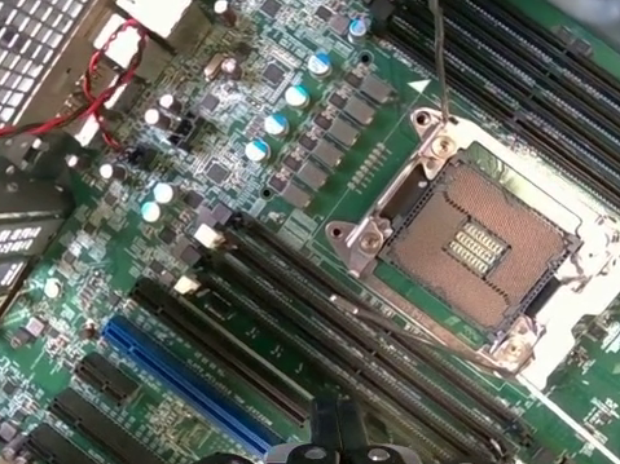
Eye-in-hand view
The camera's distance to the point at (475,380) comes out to 8.2 inches.
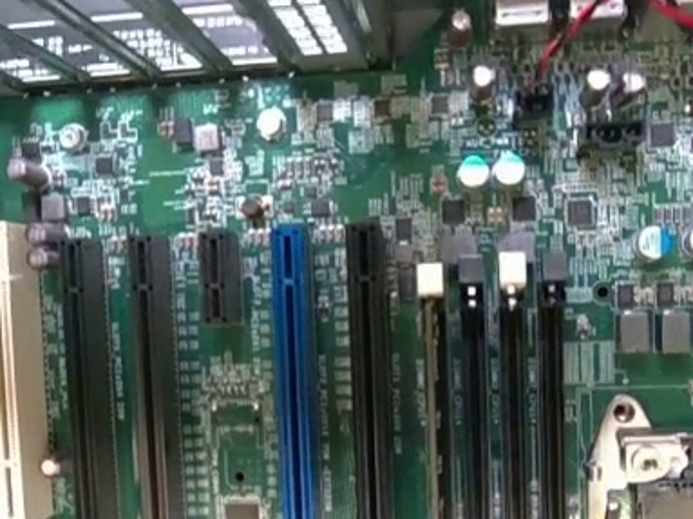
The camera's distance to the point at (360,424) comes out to 7.5 inches.
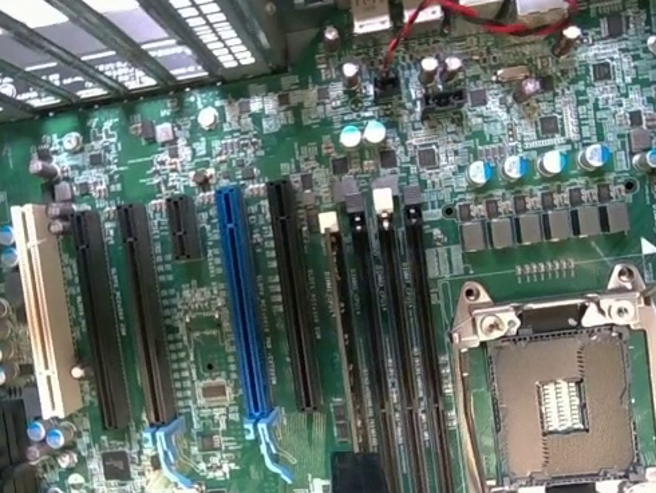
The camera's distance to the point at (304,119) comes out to 8.3 inches.
